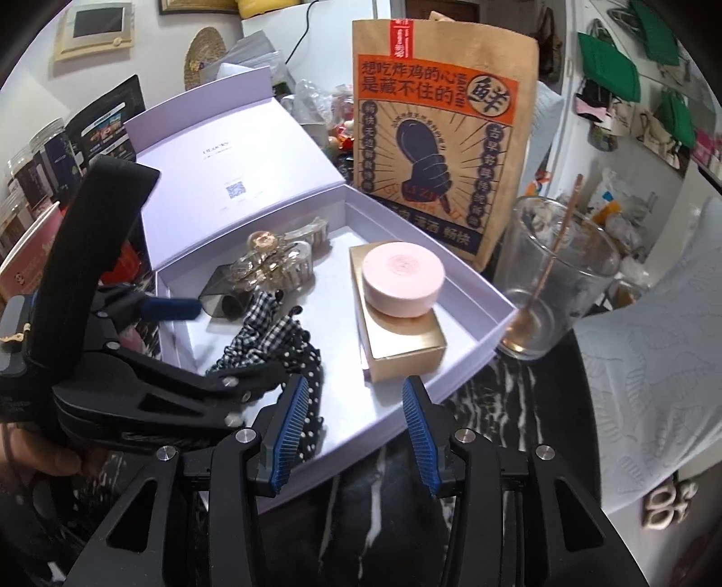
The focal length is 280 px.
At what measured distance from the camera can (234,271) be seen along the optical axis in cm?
22.9

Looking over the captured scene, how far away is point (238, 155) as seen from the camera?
0.881 feet

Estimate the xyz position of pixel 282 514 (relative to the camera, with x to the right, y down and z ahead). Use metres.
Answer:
(-0.048, 0.135, 0.141)

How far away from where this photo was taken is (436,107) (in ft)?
0.564

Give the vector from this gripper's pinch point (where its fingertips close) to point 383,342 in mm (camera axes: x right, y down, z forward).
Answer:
(15, -17, 27)

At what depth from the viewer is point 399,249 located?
17.1 centimetres

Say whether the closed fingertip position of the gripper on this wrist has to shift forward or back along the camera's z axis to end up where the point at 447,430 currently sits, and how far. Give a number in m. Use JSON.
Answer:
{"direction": "back", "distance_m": 0.049}

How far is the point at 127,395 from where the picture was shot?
71 millimetres

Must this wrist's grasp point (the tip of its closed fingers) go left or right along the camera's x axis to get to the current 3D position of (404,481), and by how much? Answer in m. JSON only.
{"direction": "right", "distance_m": 0.031}

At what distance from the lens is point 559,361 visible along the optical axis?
0.193 meters

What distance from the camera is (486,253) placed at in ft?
0.774

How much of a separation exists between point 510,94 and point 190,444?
26.9cm

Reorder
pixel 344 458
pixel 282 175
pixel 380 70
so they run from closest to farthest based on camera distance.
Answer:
pixel 344 458, pixel 380 70, pixel 282 175

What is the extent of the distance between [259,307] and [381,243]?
10.6 cm

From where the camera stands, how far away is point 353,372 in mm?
203

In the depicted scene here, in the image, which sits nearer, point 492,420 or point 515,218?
point 515,218

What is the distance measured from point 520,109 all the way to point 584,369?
223 millimetres

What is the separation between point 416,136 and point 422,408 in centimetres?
21.5

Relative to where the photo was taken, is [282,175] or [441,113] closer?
[441,113]

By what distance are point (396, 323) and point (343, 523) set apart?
5.25 inches

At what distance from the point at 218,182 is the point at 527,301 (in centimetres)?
30.8

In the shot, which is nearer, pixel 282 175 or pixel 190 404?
pixel 190 404

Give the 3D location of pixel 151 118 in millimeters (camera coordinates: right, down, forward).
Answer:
(-274, -255, 230)

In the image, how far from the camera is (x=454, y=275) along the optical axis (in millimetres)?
205

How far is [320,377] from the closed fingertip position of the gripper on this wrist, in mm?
69

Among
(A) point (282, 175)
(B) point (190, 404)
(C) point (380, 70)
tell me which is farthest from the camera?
(A) point (282, 175)

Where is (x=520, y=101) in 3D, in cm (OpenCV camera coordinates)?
(11.6, -14.5, 12.9)
